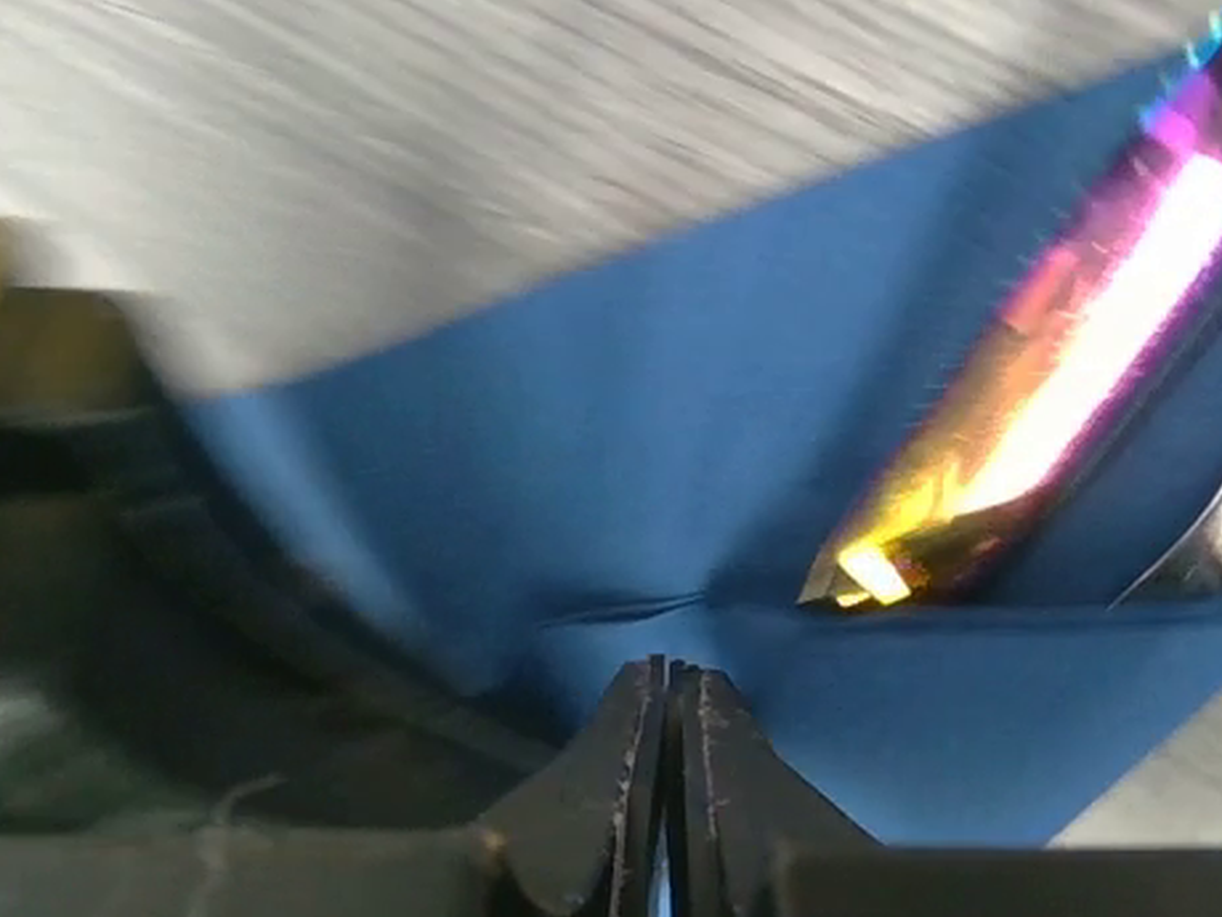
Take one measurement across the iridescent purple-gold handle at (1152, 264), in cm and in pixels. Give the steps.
True size ~ 1.8 cm
Opposite edges: (1078, 207), (1213, 311)
Size in pixels = sqrt((1213 - 1078)**2 + (311 - 207)**2) = 170 px
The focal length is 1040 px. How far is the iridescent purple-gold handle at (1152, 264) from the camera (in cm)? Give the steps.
Depth = focal length * true size / size in pixels = 1040 * 1.8 / 170 = 11.0 cm
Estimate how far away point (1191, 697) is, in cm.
12.4
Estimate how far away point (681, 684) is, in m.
0.136
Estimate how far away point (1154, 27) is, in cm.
10.2
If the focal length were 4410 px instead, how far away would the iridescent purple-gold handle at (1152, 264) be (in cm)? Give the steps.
Depth = focal length * true size / size in pixels = 4410 * 1.8 / 170 = 46.7 cm
